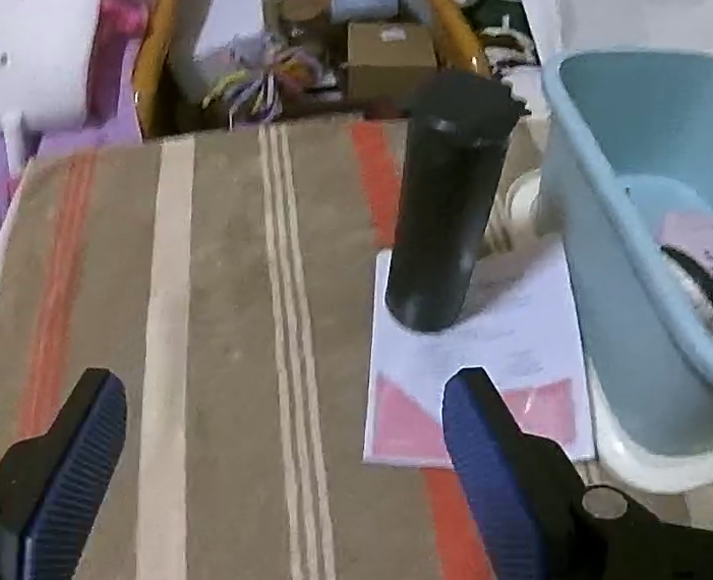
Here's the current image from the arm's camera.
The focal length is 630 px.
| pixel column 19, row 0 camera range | 0.65m |
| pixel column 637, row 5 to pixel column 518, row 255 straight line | 0.58m |
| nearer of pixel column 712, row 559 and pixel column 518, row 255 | pixel column 712, row 559 |
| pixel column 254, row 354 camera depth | 0.48m |
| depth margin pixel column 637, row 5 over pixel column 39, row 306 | 0.34m |
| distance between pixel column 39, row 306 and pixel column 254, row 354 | 0.19m |
